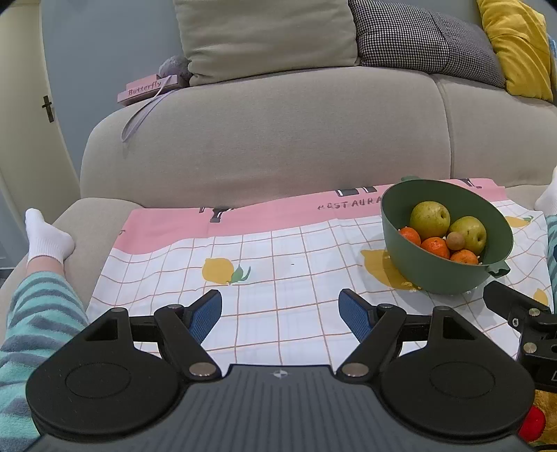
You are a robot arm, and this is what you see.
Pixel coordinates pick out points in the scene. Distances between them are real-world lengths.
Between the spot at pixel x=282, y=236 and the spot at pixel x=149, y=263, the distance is 24.2 centimeters.
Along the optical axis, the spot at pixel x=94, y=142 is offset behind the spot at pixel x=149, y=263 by 11.0 centimeters.
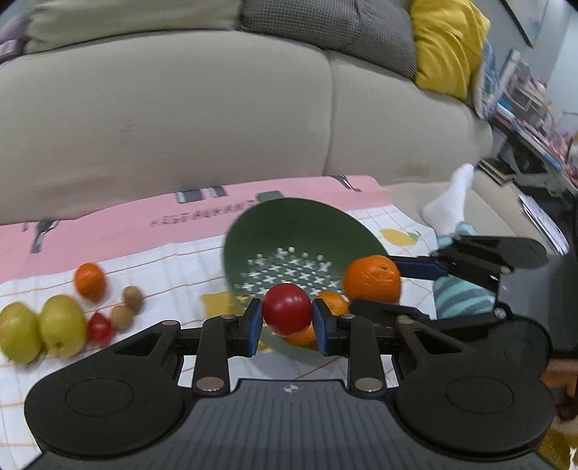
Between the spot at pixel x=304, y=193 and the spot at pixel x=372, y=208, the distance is 14.5 centimeters.
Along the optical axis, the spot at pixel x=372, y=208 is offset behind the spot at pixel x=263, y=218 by 20.3 centimeters.
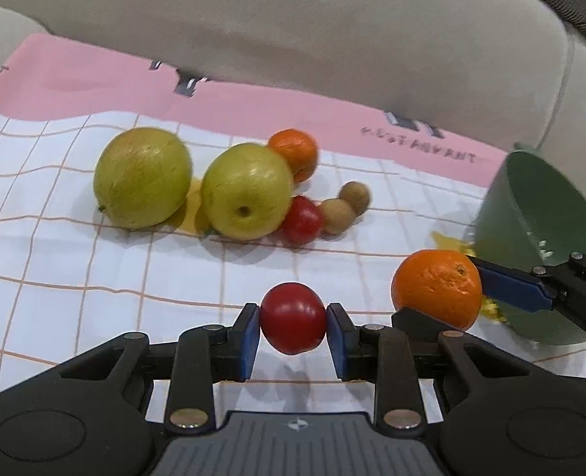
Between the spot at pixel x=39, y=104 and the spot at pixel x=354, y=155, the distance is 32.2 centimeters.
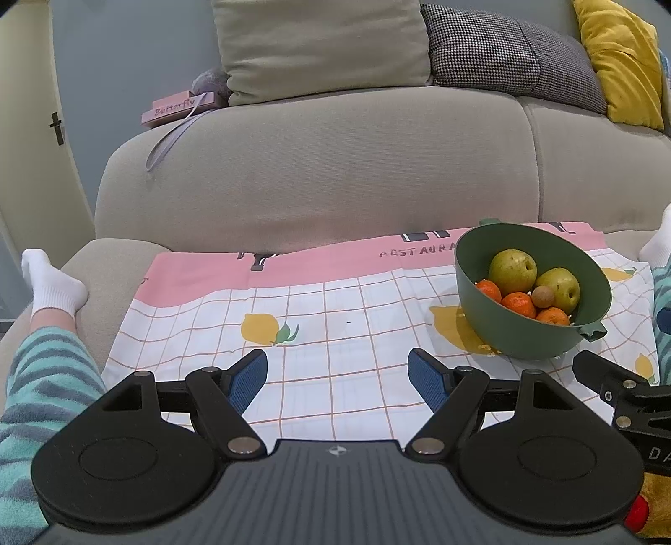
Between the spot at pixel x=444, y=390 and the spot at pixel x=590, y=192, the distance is 71.8 centimeters.
